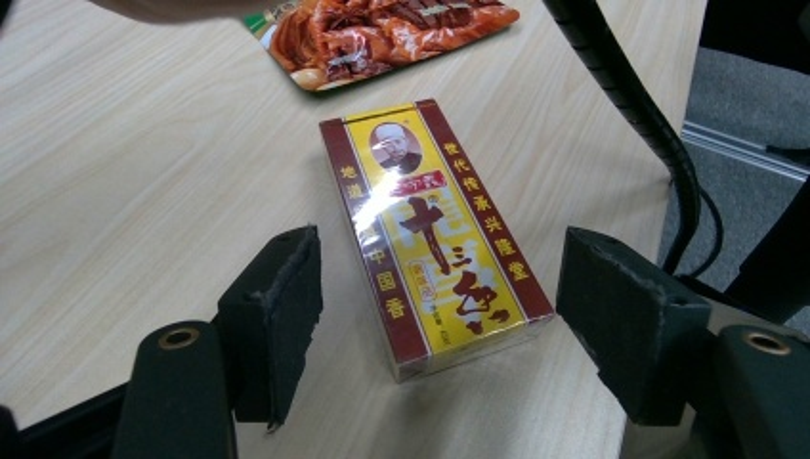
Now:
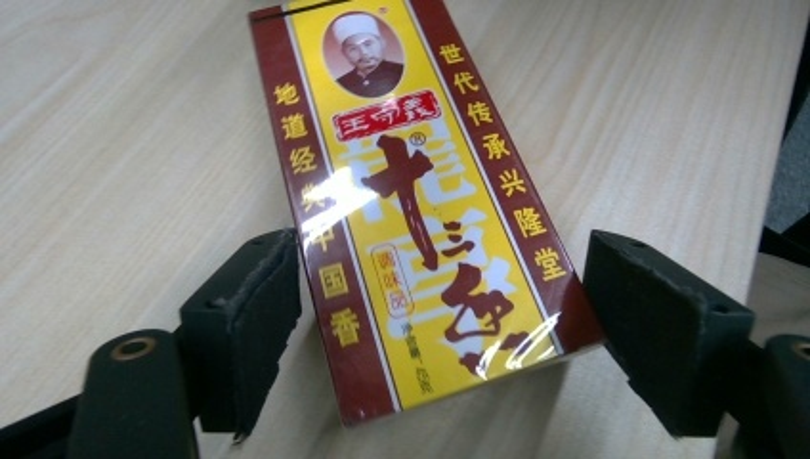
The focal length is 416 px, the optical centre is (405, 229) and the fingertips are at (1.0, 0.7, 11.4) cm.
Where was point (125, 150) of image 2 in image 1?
[227, 206]
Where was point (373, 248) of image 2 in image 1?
[409, 262]
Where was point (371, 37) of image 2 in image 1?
[400, 138]
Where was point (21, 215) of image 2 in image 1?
[158, 247]
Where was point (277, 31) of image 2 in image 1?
[340, 133]
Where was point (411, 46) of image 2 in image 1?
[426, 144]
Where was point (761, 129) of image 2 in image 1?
[654, 195]
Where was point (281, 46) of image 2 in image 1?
[343, 143]
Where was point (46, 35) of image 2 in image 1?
[170, 131]
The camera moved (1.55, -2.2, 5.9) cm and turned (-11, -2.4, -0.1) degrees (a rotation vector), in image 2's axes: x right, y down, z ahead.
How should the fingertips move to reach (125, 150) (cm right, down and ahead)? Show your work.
Match in image 1: (227, 206)
Lens distortion: small
With the camera's turn undone = (227, 206) rotated by (11, 2.4, 0.1) degrees = (243, 125)
Disparity in x = 243 - 125 = 118 px
Pixels from centre = 243 - 405 = -162 px
Depth = (focal length * move right - pixels from centre * move ahead) / disparity = (416 * 1.55 - (-162) * 5.9) / 118 = (644.8 - (-955.8)) / 118 = 1600.6 / 118 = 13.6 cm
Right of the camera = (x - centre x) * depth / focal length = (125 - 405) * 13.6 / 416 = -9.2 cm
Down from the camera = (y - centre y) * depth / focal length = (150 - 229) * 13.6 / 416 = -2.6 cm
From the fingertips = (right, down, depth) - fingertips = (-9.2, -2.6, 13.6) - (1.0, 0.7, 11.4) = (-10.2, -3.3, 2.2) cm
If I closed now, would that point be between the fingertips? no
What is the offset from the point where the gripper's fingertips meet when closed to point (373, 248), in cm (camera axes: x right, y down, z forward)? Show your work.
Match in image 1: (409, 262)
Lens distortion: small
With the camera's turn undone = (409, 262) rotated by (11, 2.4, 0.1) degrees = (427, 182)
Disparity in y = 182 - 248 = -66 px
Pixels from centre = 182 - 229 = -47 px
Depth = (focal length * move down - pixels from centre * move ahead) / disparity = (416 * (-2.2) - (-47) * 5.9) / (-66) = (-915.2 - (-277.3)) / (-66) = -637.9 / (-66) = 9.7 cm
Right of the camera = (x - centre x) * depth / focal length = (373 - 405) * 9.7 / 416 = -0.7 cm
Down from the camera = (y - centre y) * depth / focal length = (248 - 229) * 9.7 / 416 = 0.4 cm
From the fingertips = (right, down, depth) - fingertips = (-0.7, 0.4, 9.7) - (1.0, 0.7, 11.4) = (-1.7, -0.3, -1.7) cm
If I closed now, would that point be between the fingertips? yes
